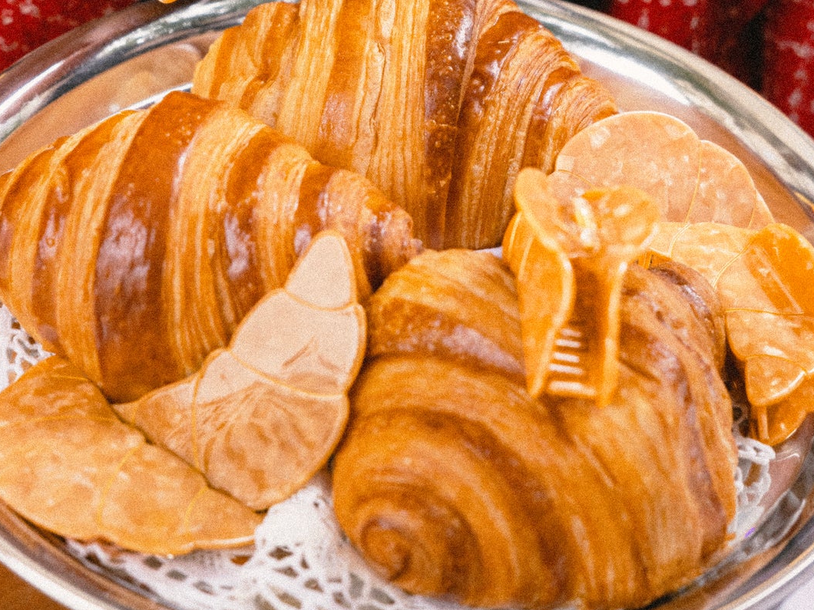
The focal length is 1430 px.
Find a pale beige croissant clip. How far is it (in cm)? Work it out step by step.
Position in the image: (269, 384)
Edge pixels: (204, 471), (353, 272)
Apparent span = √((353 - 204)² + (471 - 272)²) = 249 px
Actual span ≈ 7.9 cm
Depth = focal length × actual span / apparent span = 1430 × 7.9 / 249 = 45.4 cm
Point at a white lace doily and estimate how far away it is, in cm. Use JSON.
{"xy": [313, 558], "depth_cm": 43.8}
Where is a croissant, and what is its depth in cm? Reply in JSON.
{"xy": [169, 235], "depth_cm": 46.6}
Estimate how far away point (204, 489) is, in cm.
44.7
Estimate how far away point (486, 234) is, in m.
0.543
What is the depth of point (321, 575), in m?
0.437
